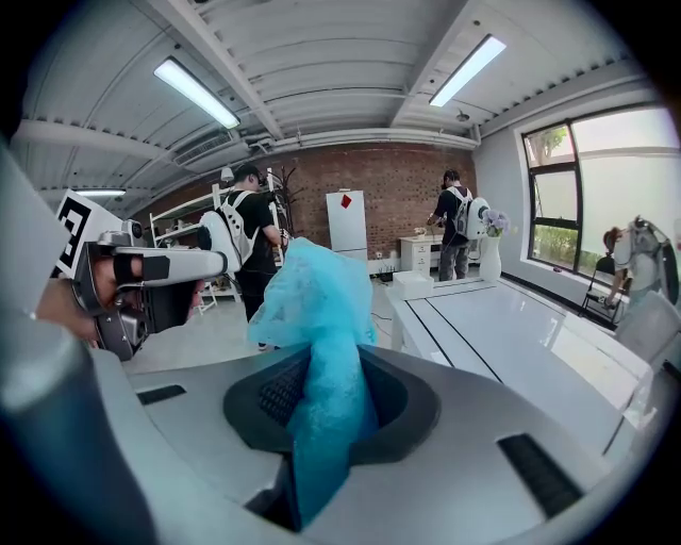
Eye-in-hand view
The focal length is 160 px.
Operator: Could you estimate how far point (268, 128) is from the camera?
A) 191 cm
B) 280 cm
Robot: A) 191 cm
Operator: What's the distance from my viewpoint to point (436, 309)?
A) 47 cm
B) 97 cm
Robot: A) 47 cm
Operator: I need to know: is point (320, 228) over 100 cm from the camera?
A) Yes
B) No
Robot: A) Yes
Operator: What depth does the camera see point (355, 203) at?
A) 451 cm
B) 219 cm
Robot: B) 219 cm
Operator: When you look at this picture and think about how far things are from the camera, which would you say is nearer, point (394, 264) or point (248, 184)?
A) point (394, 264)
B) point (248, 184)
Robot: B) point (248, 184)
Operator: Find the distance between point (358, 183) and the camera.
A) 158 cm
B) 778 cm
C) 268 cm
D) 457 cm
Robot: C) 268 cm
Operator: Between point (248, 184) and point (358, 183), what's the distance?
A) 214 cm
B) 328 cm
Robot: A) 214 cm
